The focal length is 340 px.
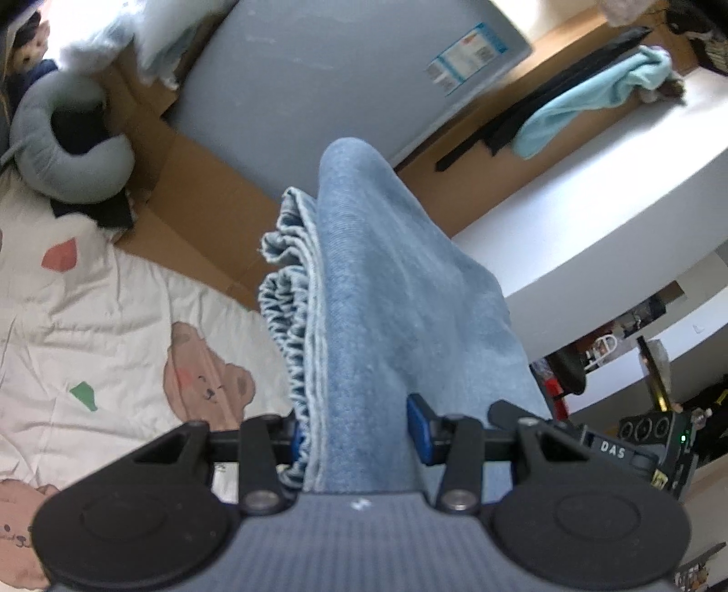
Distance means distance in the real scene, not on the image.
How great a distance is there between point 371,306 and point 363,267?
0.02 m

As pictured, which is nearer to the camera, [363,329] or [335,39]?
[363,329]

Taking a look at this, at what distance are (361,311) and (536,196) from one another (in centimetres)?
83.1

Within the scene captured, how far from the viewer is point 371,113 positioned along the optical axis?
52.0 cm

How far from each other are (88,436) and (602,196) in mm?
1066

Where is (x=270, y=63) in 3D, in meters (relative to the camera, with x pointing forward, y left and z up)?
(0.457, 0.163, 0.460)

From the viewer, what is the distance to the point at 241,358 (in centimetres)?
63.8

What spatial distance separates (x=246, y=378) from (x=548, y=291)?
2.145 feet

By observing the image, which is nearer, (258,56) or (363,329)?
(363,329)

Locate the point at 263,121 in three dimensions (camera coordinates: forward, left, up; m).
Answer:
(0.535, 0.186, 0.374)

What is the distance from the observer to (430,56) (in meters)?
0.43

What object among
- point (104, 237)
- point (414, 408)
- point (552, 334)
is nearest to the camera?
point (414, 408)

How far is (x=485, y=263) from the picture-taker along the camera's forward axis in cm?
76.3

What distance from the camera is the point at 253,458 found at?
0.08 meters

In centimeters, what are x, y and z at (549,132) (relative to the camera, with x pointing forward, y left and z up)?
(63.3, -46.5, 46.0)

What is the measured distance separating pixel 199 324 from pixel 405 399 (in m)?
0.58

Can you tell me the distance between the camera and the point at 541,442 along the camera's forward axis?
83 millimetres

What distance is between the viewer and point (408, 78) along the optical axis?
1.533ft

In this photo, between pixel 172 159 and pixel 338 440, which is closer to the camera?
pixel 338 440

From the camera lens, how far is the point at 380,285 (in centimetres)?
13.6

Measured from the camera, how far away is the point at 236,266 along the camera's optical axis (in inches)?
28.54

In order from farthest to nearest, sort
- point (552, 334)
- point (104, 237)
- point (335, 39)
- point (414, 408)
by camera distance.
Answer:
point (552, 334) > point (104, 237) > point (335, 39) > point (414, 408)

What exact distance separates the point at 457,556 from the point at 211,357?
0.62 metres
